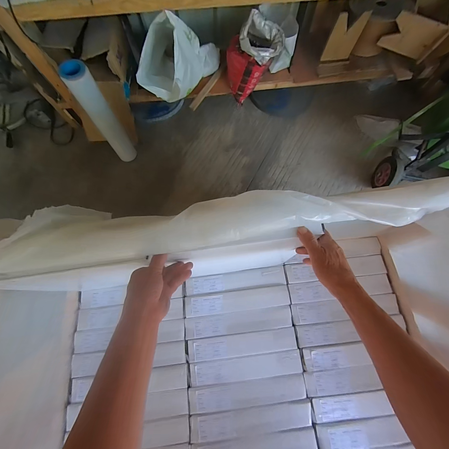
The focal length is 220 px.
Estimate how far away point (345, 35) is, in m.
1.11
